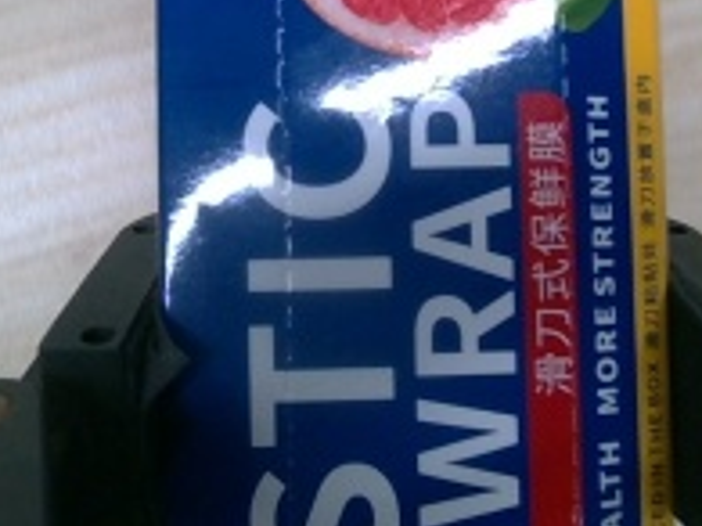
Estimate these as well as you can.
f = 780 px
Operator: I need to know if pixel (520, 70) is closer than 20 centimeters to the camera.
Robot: Yes
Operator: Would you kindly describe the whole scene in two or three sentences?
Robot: A glossy blue box fills the middle of the view, with big white letters reading "STIC" and "WRAP" turned sideways, a red label with Chinese characters, and a yellow edge. Part of a cut pink citrus fruit is printed near the top. Dark gripper parts are visible on the left and right, and a light, wood-like surface lies behind.
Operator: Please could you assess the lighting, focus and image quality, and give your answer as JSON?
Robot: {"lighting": "bright glare reflecting off the glossy packaging", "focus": "slightly soft, but large text is readable", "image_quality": "low resolution with some noise"}
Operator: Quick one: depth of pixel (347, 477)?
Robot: 8.1 centimeters
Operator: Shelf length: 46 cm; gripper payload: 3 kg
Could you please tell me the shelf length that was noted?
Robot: 46 cm
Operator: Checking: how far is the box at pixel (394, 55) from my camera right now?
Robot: 8.1 centimeters
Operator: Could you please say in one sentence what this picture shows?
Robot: A blue box of plastic wrap with large white lettering sits between two dark gripper fingers, above a pale surface.
